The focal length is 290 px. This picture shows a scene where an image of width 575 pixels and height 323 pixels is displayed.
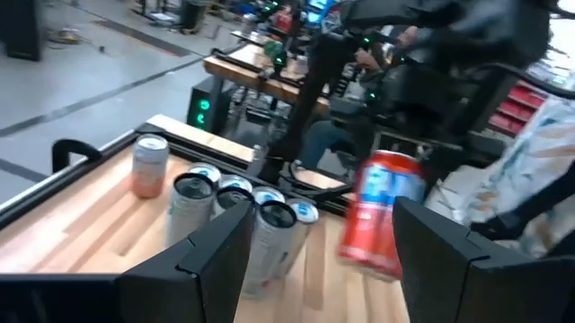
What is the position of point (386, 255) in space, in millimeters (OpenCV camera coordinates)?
(95, 89, 282)

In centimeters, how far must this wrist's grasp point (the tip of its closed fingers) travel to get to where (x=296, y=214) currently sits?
30.1

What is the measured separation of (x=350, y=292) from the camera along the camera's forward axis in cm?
58.1

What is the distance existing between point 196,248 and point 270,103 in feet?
9.616

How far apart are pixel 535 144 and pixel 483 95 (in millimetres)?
2514

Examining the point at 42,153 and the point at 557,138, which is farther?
the point at 557,138

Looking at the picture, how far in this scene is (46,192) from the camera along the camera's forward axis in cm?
52.2

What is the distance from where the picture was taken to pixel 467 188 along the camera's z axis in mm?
3441

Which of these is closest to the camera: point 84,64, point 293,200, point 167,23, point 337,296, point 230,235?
point 230,235

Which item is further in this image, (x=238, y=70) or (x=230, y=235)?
(x=238, y=70)

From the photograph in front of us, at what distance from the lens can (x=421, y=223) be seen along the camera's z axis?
0.083 meters

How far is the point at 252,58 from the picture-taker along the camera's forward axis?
1.980m

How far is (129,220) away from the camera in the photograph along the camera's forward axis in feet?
1.802

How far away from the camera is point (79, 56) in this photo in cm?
319.3

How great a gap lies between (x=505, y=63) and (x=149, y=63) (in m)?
4.158

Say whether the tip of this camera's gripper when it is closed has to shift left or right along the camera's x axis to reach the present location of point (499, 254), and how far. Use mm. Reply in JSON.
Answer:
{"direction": "right", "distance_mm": 37}

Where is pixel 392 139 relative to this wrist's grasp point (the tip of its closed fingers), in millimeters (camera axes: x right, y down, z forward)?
(100, -45, 201)

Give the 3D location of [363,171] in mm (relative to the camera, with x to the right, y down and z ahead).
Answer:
(81, 9, 317)

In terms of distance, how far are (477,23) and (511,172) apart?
9.315 feet

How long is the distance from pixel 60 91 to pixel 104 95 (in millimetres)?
324

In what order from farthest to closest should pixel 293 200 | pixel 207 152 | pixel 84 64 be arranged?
pixel 84 64 → pixel 207 152 → pixel 293 200

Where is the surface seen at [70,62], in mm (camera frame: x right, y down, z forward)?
(-2283, -1061, 3004)

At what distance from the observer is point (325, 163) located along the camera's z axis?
220.1 centimetres

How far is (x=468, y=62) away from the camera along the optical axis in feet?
0.941

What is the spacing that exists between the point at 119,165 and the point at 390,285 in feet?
2.189

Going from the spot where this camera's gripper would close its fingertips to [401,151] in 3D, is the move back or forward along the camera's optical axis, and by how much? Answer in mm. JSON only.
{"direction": "forward", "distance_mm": 201}

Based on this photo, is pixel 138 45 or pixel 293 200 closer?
pixel 293 200
